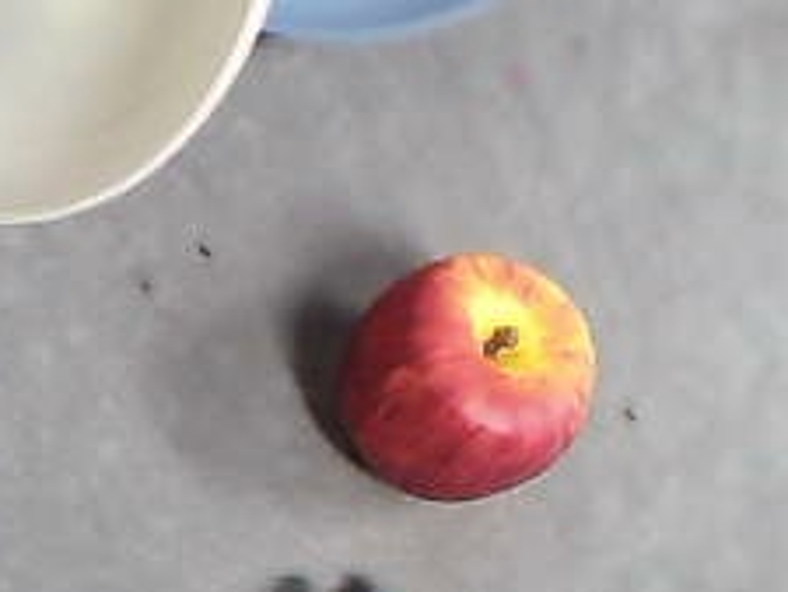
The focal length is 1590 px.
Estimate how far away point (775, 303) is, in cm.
60.3
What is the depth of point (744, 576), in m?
0.55
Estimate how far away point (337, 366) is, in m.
0.50
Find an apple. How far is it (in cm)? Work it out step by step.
Position in the image: (471, 376)
Opposite edges: (376, 471), (559, 287)
Size in pixels = √((559 − 376)² + (471 − 287)²) = 260 px
True size ≈ 7.6 cm
Distance from the camera = focal length × true size ÷ size in pixels = 1590 × 7.6 ÷ 260 = 46.5 cm
